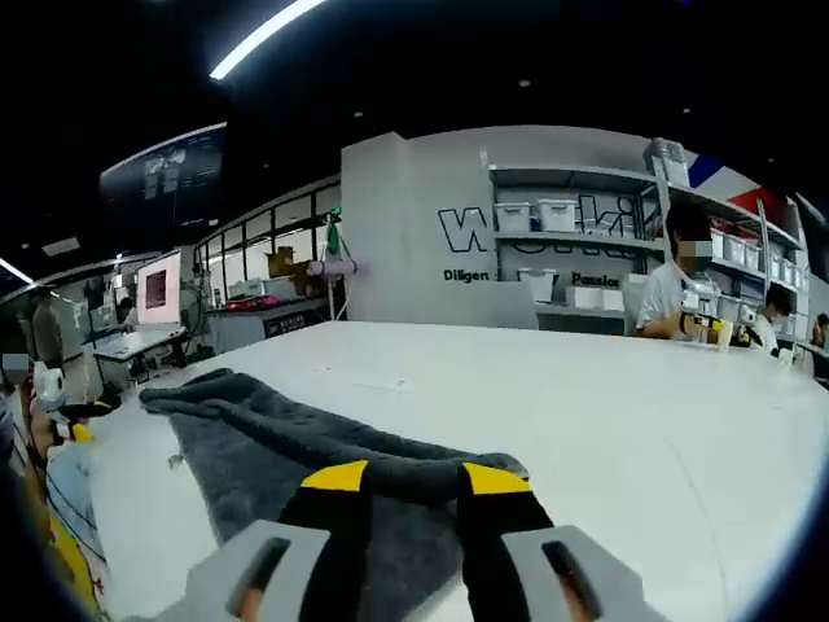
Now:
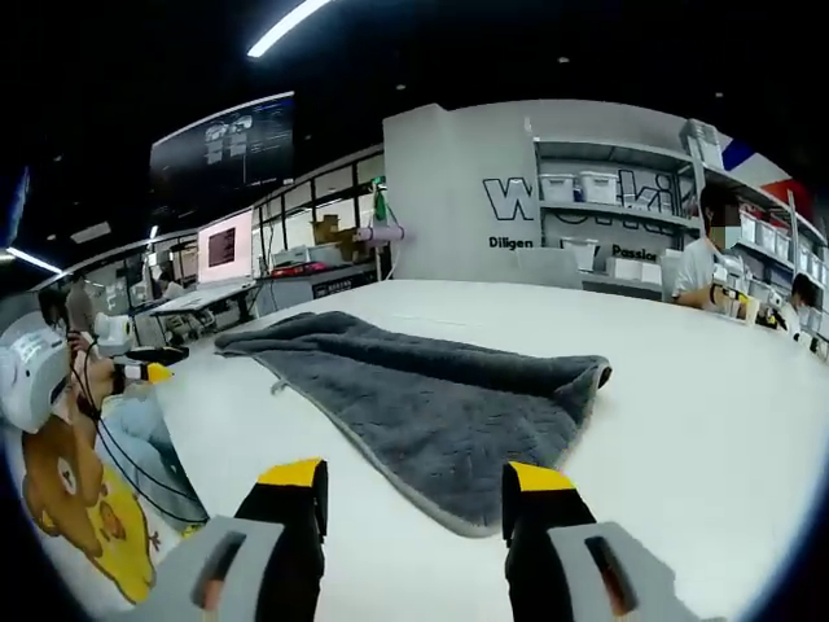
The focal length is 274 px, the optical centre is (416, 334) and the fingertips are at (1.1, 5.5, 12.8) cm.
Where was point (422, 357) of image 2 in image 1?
[301, 444]
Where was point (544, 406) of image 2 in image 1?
[429, 523]
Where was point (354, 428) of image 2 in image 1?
[222, 527]
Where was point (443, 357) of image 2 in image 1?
[321, 449]
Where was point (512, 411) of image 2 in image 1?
[383, 530]
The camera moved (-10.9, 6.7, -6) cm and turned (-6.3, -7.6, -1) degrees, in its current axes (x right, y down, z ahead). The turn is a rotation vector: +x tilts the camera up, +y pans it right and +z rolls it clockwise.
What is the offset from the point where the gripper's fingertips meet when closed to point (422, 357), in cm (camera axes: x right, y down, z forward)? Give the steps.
Same point in image 1: (301, 444)
Lens distortion: too large to triangulate
Depth ≈ 38.2 cm
Right of the camera = (x - centre x) · depth / focal length = (422 - 416) · 38.2 / 274 = 0.8 cm
Down from the camera = (y - centre y) · depth / focal length = (357 - 334) · 38.2 / 274 = 3.2 cm
From the fingertips = (right, down, depth) - fingertips = (0.8, 3.2, 38.2) - (1.1, 5.5, 12.8) = (-0.3, -2.3, 25.4) cm
Between the fingers? no
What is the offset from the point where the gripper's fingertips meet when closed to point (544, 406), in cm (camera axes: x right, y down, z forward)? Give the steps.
Same point in image 1: (429, 523)
Lens distortion: too large to triangulate
Depth ≈ 28.0 cm
Right of the camera ≈ 14.5 cm
Down from the camera ≈ 8.1 cm
From the fingertips = (right, down, depth) - fingertips = (14.5, 8.1, 28.0) - (1.1, 5.5, 12.8) = (13.4, 2.6, 15.2) cm
Between the fingers? no
